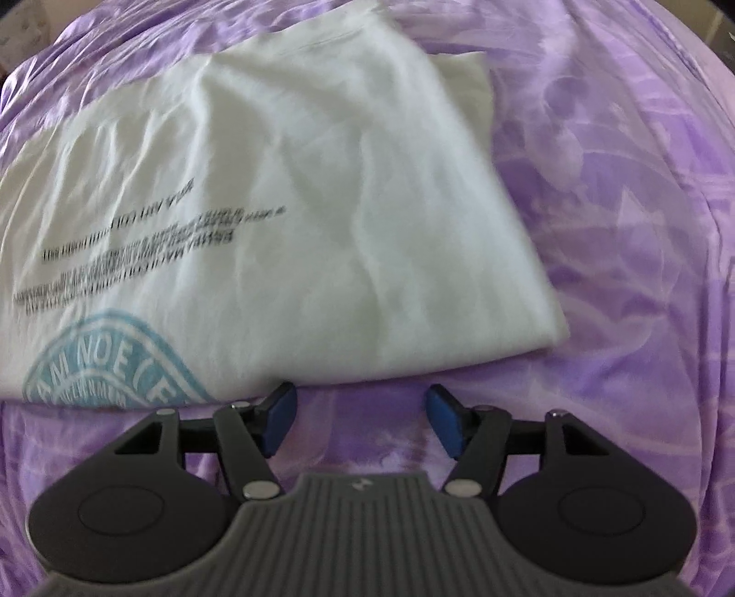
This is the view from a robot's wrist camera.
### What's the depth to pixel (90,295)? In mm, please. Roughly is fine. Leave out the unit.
185

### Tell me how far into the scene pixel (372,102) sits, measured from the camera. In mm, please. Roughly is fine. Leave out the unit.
192

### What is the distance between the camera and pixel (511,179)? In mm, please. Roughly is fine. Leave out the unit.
174

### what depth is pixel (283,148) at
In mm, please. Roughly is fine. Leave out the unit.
189

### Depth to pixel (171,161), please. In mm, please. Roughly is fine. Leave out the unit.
203

